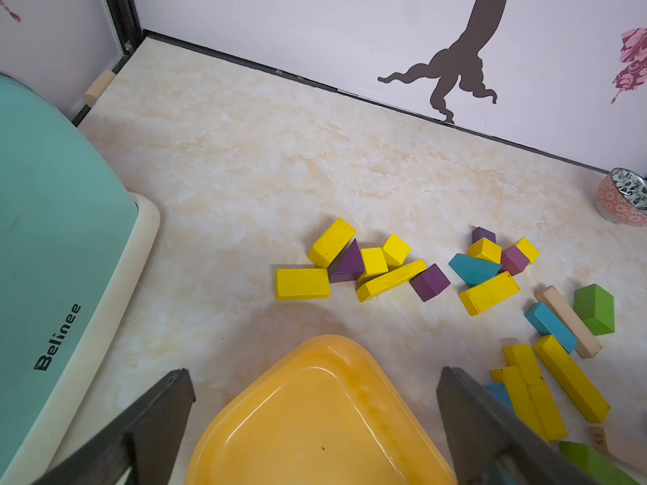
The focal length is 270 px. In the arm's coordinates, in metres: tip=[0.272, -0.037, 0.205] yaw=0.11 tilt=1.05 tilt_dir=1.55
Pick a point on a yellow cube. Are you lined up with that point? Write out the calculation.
Yellow cube: at (303, 283)
Going straight down, the gripper lands at: (268, 405)
Gap right in the image ≈ 0.028 m
Gap up in the image ≈ 0.110 m
Image right, in the arm's axes = (cos(yaw), sin(yaw)) = (cos(0.11), sin(0.11)) = (0.994, 0.110)
Image up, in the arm's axes = (-sin(yaw), cos(yaw)) = (-0.110, 0.994)
Move = gap right × image right + gap up × image up = 0.028 × (0.994, 0.110) + 0.110 × (-0.110, 0.994) = (0.016, 0.112) m
New position = tip + move = (0.272, -0.037) + (0.016, 0.112) = (0.288, 0.075) m
Length of the move = √(0.016² + 0.112²) = 0.113 m
Lined up (within 0.02 m)? 0.113 ≥ 0.02, so no
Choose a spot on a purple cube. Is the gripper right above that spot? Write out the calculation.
Purple cube: at (430, 281)
Going straight down, the gripper lands at: (268, 405)
Gap right in the image ≈ 0.184 m
Gap up in the image ≈ 0.123 m
Image right, in the arm's axes = (cos(yaw), sin(yaw)) = (cos(0.11), sin(0.11)) = (0.994, 0.110)
Image up, in the arm's axes = (-sin(yaw), cos(yaw)) = (-0.110, 0.994)
Move = gap right × image right + gap up × image up = 0.184 × (0.994, 0.110) + 0.123 × (-0.110, 0.994) = (0.169, 0.143) m
New position = tip + move = (0.272, -0.037) + (0.169, 0.143) = (0.441, 0.106) m
Length of the move = √(0.169² + 0.143²) = 0.221 m
Lined up (within 0.02 m)? 0.221 ≥ 0.02, so no
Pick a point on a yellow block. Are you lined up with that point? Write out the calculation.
Yellow block: at (387, 281)
Going straight down, the gripper lands at: (268, 405)
Gap right in the image ≈ 0.124 m
Gap up in the image ≈ 0.116 m
Image right, in the arm's axes = (cos(yaw), sin(yaw)) = (cos(0.11), sin(0.11)) = (0.994, 0.110)
Image up, in the arm's axes = (-sin(yaw), cos(yaw)) = (-0.110, 0.994)
Move = gap right × image right + gap up × image up = 0.124 × (0.994, 0.110) + 0.116 × (-0.110, 0.994) = (0.110, 0.129) m
New position = tip + move = (0.272, -0.037) + (0.110, 0.129) = (0.382, 0.092) m
Length of the move = √(0.110² + 0.129²) = 0.170 m
Lined up (within 0.02 m)? 0.170 ≥ 0.02, so no
